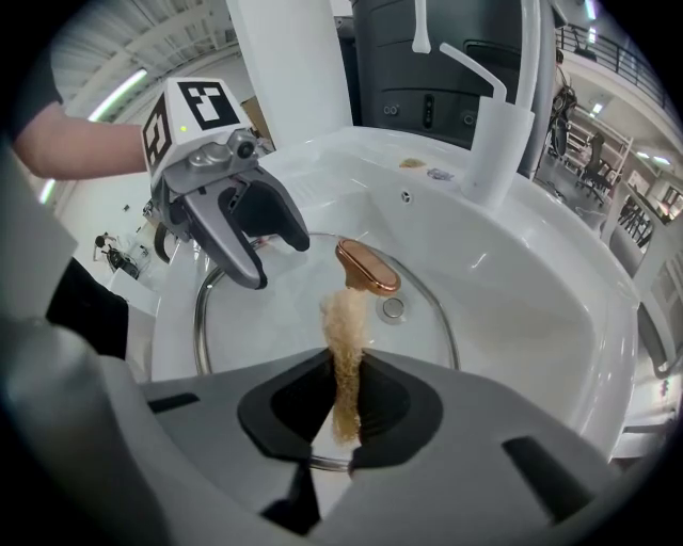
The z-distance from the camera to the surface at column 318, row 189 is 12.8 inches.
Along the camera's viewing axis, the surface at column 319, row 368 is 3.0 inches out.
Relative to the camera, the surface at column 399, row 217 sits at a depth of 10.4 inches.
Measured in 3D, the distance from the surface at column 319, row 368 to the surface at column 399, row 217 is 10.2 inches.
